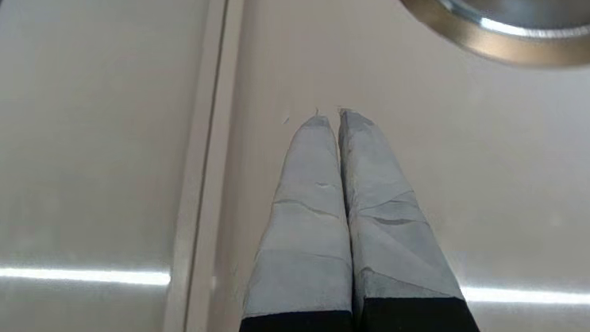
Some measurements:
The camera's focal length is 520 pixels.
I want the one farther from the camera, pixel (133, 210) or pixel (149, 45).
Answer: Pixel (149, 45).
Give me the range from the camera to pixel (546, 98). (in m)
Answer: Around 0.461 m.
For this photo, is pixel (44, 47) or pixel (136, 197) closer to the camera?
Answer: Pixel (136, 197).
